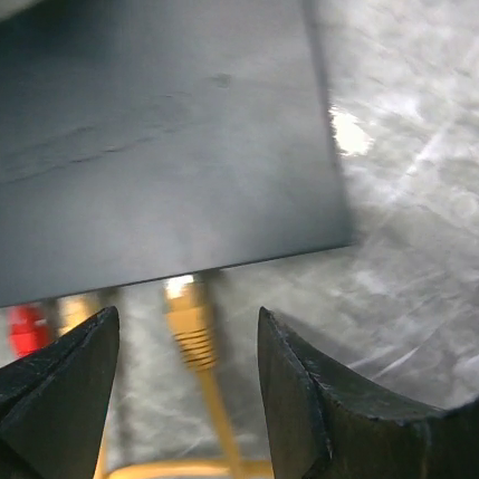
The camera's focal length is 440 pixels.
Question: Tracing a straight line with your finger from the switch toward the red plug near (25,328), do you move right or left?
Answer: left

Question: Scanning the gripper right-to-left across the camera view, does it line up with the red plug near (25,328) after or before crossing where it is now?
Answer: after

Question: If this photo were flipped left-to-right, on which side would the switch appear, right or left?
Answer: right

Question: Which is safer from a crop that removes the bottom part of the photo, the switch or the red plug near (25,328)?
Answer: the switch

